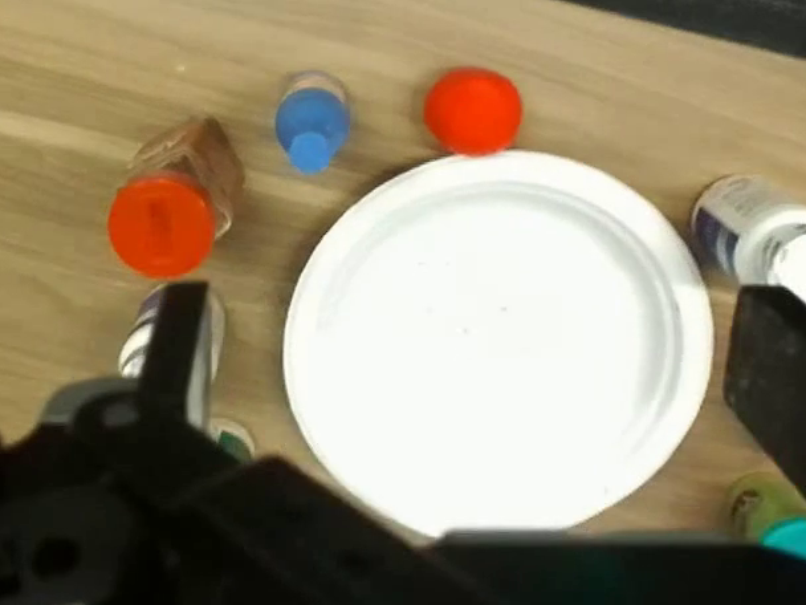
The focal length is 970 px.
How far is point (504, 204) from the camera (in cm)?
49.7
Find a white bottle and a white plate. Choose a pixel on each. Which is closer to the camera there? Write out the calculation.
White bottle: at (766, 239), depth ≈ 43.1 cm
White plate: at (501, 312), depth ≈ 51.4 cm
Comparison: 43.1 < 51.4
Answer: white bottle
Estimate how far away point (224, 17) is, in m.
0.481
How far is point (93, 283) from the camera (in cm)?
52.1
